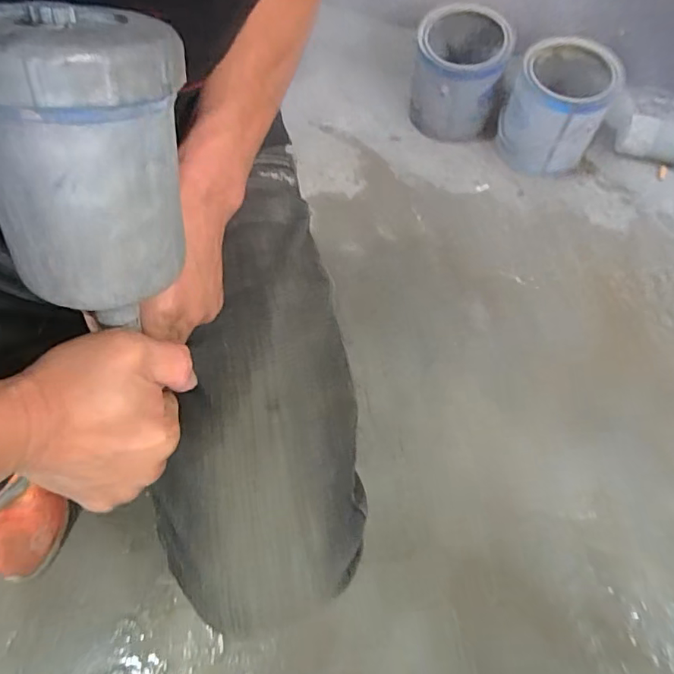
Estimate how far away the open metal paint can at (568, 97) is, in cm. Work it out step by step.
Endpoints: (590, 39), (523, 173)
Actual size ≈ 25.0 cm
Size in the image = √((590 - 523)² + (173 - 39)²) = 150 px
Focal length ≈ 500 px
Depth = focal length × actual size / size in the image = 500 × 25.0 / 150 = 83.3 cm
